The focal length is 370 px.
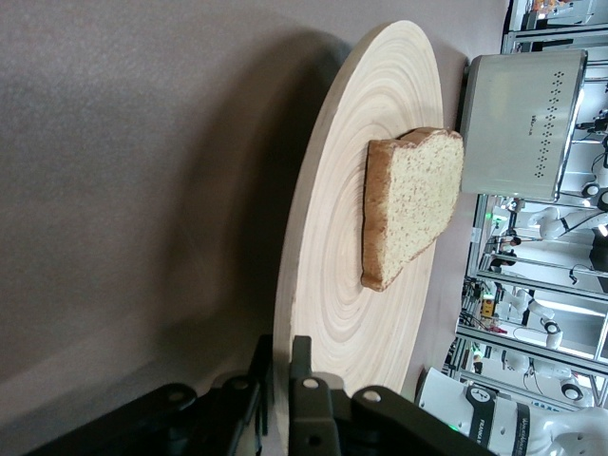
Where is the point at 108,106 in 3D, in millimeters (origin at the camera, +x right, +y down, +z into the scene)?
(-61, -38, 112)

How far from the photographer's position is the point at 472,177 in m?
0.688

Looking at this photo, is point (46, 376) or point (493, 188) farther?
point (493, 188)

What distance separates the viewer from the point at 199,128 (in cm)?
14.5

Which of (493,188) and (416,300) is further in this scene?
(493,188)

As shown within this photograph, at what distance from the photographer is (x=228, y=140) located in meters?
0.160

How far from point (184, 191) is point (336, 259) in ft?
0.405

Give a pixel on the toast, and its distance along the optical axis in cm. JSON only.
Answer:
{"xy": [408, 204], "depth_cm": 28.3}

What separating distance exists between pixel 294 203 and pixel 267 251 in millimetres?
68

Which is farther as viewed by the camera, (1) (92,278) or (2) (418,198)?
(2) (418,198)

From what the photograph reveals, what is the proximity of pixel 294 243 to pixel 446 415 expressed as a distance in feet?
2.584

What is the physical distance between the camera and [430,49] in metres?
0.247

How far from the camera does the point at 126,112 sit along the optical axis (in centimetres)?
11.7

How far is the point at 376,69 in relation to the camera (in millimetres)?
203

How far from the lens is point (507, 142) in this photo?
0.640 m

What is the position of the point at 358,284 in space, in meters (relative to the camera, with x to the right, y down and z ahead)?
(0.040, 0.041, 0.286)

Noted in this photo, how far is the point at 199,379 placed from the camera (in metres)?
0.169

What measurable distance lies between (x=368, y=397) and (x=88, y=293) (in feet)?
0.304
